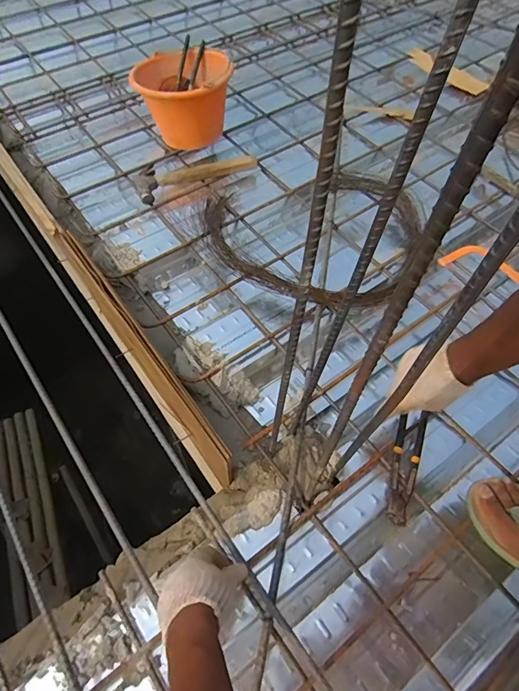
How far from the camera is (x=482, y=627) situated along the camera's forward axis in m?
0.617

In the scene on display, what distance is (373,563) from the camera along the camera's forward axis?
668mm

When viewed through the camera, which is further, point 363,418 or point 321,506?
point 363,418

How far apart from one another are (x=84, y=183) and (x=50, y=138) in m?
0.270

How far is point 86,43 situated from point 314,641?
6.147 ft

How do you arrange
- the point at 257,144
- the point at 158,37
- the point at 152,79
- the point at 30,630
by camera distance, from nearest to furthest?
the point at 30,630 < the point at 152,79 < the point at 257,144 < the point at 158,37

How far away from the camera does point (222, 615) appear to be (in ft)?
1.556

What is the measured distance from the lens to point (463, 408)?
77.2 cm

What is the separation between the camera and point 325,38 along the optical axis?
1578mm

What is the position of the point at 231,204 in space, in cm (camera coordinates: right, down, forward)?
(-6.8, -34.7, 105.0)

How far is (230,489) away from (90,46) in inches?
63.26

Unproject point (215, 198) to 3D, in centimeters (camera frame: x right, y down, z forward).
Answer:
(-10.7, -35.8, 104.5)

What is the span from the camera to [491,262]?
25.6 cm

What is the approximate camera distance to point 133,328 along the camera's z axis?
79.1cm

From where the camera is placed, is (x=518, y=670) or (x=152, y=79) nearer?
(x=518, y=670)

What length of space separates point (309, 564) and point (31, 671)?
15.48 inches

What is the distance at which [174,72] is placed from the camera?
1.148 metres

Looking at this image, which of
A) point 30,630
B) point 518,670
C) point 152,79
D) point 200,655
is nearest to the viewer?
point 200,655

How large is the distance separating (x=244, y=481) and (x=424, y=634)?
0.348m

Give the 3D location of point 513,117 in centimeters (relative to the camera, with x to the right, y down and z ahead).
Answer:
(75.9, -68.1, 127.7)

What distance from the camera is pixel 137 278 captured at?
0.929m

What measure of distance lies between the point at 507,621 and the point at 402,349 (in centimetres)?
54.2
